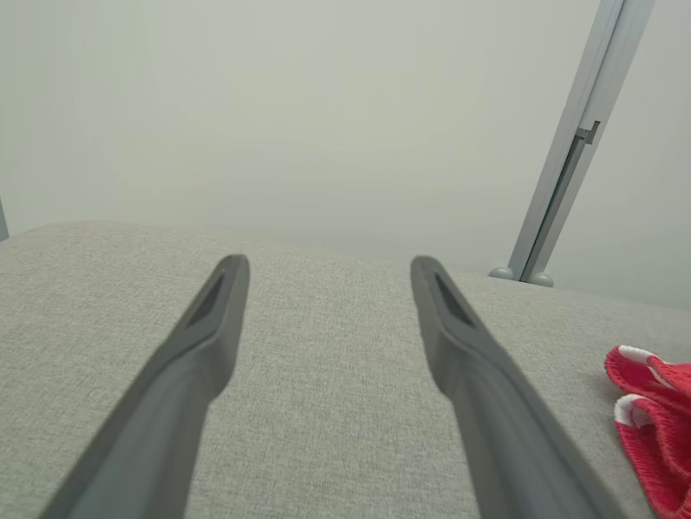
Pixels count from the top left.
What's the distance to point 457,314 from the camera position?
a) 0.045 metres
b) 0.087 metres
b) 0.087 metres
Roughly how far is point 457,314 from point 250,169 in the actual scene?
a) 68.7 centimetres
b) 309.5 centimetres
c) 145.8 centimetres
a) 68.7 centimetres
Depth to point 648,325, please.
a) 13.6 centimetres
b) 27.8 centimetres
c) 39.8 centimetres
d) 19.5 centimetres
c) 39.8 centimetres
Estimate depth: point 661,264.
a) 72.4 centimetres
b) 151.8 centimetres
a) 72.4 centimetres
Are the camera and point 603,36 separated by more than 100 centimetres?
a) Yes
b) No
b) No
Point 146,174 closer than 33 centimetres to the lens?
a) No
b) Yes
a) No
